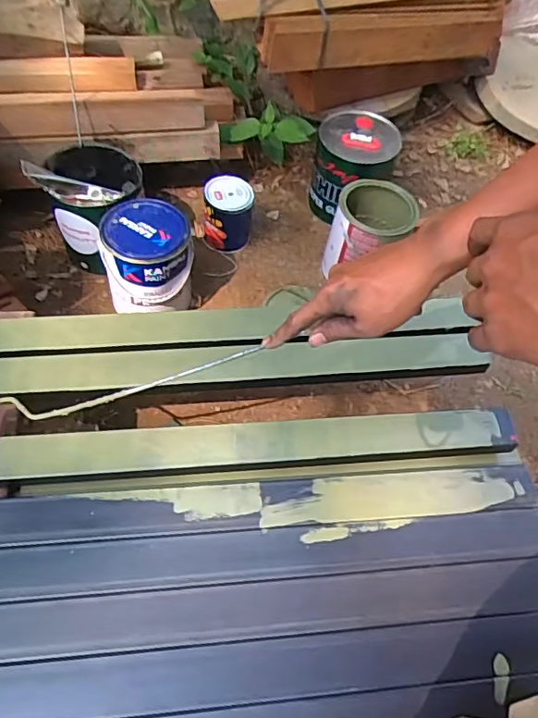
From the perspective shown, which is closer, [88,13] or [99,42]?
[99,42]

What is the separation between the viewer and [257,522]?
663mm

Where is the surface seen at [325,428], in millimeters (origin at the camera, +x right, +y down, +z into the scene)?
(76, 93, 733)

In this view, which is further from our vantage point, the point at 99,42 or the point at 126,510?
the point at 99,42

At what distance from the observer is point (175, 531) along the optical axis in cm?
65.0

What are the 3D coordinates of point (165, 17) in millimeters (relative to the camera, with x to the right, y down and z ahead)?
(-276, -905, 1455)

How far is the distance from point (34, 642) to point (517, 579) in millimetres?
544

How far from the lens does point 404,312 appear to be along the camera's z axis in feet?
1.561

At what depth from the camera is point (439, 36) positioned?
4.157 feet

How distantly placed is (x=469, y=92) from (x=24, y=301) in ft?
4.238

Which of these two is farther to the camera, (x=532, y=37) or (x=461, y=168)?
(x=532, y=37)

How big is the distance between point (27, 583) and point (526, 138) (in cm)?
161.7

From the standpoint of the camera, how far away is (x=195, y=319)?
81.4cm

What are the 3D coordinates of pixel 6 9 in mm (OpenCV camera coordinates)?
(-567, -752, 1183)

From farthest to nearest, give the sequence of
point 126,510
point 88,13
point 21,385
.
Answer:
point 88,13 → point 21,385 → point 126,510

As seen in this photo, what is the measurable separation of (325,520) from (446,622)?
172 millimetres

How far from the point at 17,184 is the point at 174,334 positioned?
67.4 centimetres

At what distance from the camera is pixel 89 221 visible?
1067 millimetres

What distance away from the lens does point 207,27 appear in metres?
1.506

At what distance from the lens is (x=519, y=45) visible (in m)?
1.660

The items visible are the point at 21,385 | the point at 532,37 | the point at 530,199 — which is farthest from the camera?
the point at 532,37

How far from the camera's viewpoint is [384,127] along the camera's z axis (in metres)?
1.262

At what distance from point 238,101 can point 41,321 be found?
0.836 metres
